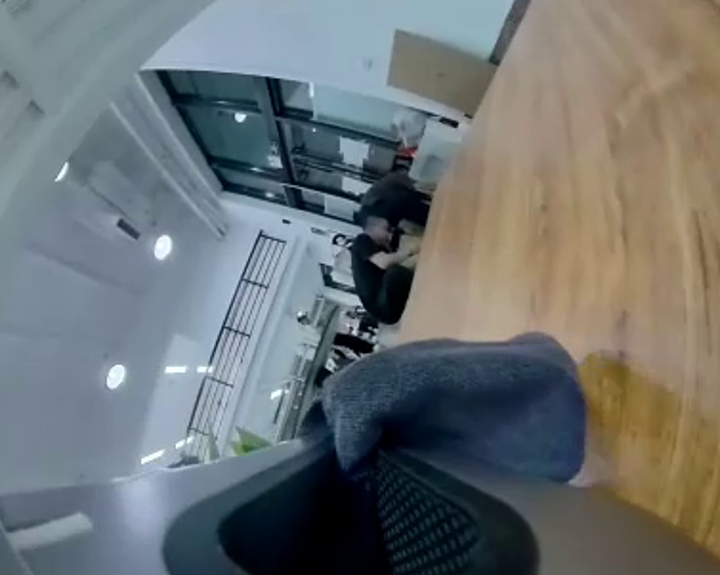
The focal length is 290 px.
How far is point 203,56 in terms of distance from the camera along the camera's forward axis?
2.726 meters

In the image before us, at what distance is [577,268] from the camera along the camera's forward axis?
0.178 metres

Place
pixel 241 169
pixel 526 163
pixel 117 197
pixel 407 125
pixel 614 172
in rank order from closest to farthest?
1. pixel 614 172
2. pixel 526 163
3. pixel 407 125
4. pixel 117 197
5. pixel 241 169

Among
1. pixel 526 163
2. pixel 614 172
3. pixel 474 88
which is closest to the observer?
pixel 614 172

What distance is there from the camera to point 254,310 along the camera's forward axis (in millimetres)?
6662

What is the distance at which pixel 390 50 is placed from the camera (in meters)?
2.270

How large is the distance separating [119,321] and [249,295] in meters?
2.950

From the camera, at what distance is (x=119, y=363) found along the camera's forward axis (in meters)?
5.085

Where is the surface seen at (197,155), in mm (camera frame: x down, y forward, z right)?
(-2641, 5087, -3233)

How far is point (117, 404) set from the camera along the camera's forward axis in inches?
197.05

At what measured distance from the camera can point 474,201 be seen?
1.610 feet

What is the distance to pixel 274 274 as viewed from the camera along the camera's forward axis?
22.535ft

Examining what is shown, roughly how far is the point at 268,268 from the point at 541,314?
7.122 meters

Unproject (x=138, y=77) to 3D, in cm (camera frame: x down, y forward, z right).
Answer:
(-308.9, 308.3, -323.4)

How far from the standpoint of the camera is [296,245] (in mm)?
6992

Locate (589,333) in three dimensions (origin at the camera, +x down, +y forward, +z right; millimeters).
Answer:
(28, 150, 142)

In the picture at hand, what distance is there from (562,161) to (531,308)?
141mm

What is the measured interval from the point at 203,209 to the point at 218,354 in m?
3.425

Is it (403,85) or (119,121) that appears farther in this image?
(119,121)

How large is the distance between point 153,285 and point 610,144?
738.4 centimetres

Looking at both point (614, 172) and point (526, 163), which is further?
point (526, 163)

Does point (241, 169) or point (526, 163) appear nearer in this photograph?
point (526, 163)

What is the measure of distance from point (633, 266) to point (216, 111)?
18.190 ft
